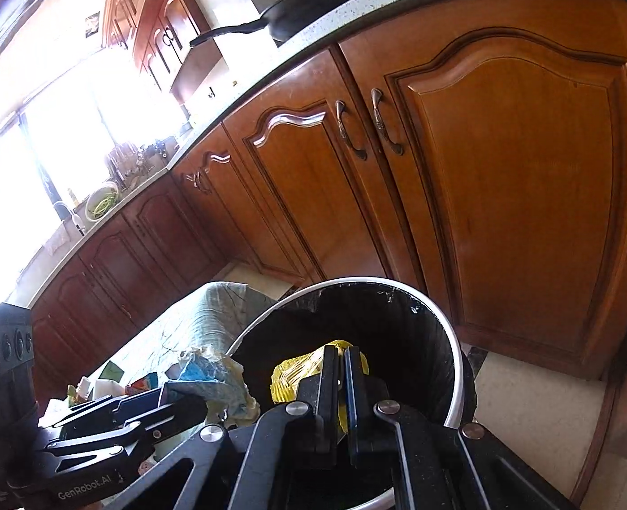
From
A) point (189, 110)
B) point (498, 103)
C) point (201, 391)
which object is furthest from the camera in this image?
point (189, 110)

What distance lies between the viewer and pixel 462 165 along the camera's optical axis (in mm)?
333

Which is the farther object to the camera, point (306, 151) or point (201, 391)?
point (306, 151)

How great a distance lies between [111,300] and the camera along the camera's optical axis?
123.6cm

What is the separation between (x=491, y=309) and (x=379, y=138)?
0.381 meters

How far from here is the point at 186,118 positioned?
193.2cm

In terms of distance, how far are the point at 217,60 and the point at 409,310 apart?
1.790 metres

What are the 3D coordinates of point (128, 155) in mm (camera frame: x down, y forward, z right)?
(-695, 1465, -1246)

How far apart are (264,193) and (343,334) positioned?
1.965ft

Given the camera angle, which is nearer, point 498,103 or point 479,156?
point 498,103

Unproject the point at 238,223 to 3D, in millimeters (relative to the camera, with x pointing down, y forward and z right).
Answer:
(-133, 1110, -311)

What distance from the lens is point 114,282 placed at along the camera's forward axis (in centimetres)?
124.3

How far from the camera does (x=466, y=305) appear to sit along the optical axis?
501 mm

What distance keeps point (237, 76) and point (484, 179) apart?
1.063 metres

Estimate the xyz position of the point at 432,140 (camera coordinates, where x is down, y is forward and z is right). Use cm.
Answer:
(-16.7, 34.4, 16.5)

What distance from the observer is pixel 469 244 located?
40.9 cm

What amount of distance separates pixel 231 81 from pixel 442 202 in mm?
1531

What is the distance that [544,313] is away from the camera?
35.2 cm

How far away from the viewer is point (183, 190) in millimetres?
1384

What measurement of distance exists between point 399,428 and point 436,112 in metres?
0.372

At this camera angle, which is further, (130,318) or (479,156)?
(130,318)

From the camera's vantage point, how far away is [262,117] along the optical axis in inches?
21.79

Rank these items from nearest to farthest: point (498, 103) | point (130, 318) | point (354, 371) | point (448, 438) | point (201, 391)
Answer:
point (448, 438) → point (354, 371) → point (201, 391) → point (498, 103) → point (130, 318)
